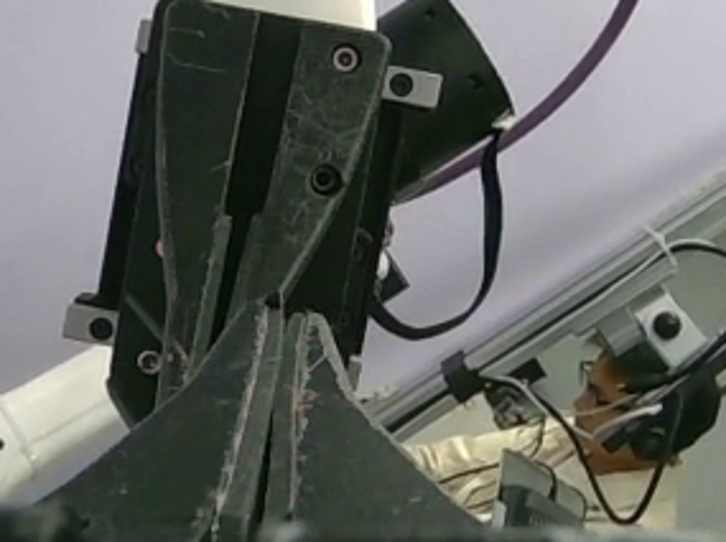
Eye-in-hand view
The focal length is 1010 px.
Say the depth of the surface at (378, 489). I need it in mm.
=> 83 mm
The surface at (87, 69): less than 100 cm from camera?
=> yes
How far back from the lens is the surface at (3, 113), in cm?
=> 78.9 cm
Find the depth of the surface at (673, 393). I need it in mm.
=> 695 mm
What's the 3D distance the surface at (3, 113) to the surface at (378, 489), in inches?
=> 30.6 in
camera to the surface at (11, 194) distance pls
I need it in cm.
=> 80.9 cm
